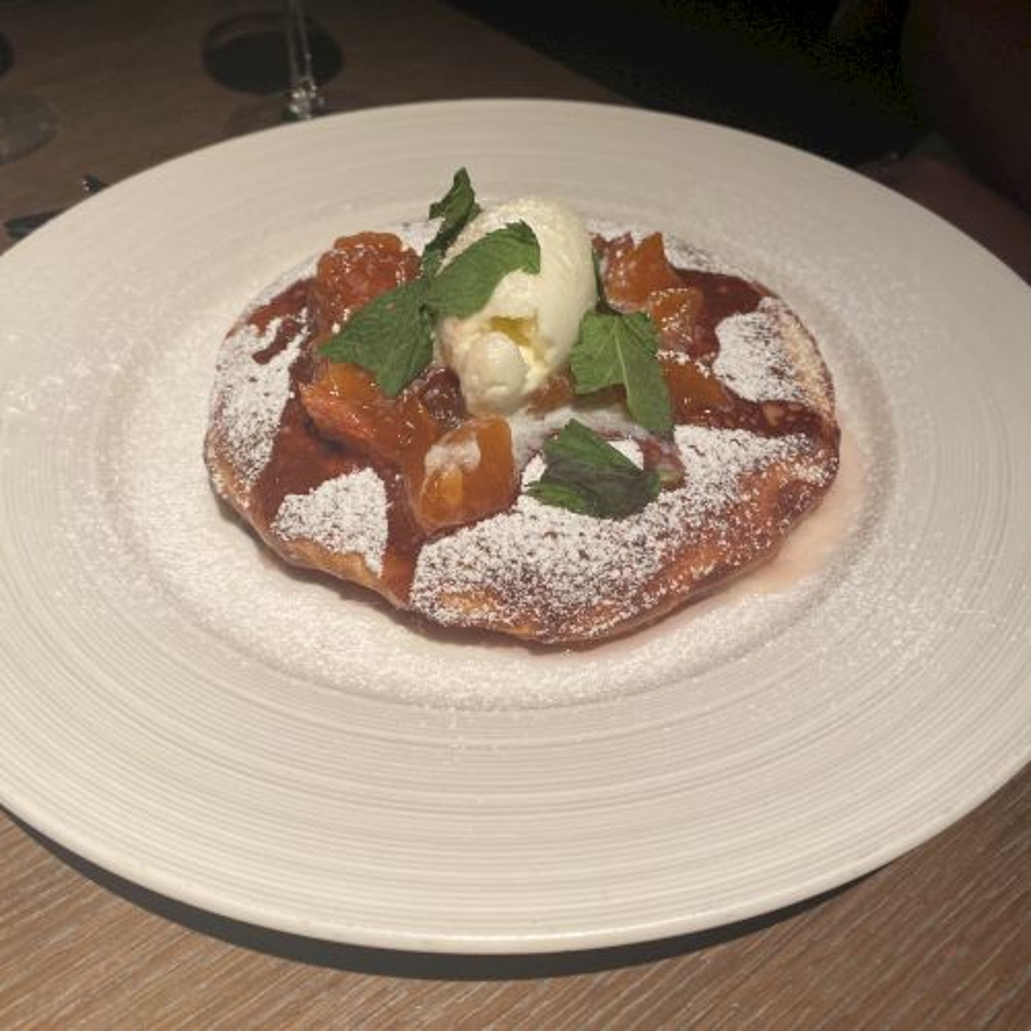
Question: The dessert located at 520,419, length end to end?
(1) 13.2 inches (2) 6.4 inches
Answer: (2) 6.4 inches

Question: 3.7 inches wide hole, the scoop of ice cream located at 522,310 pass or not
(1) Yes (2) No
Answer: (1) Yes

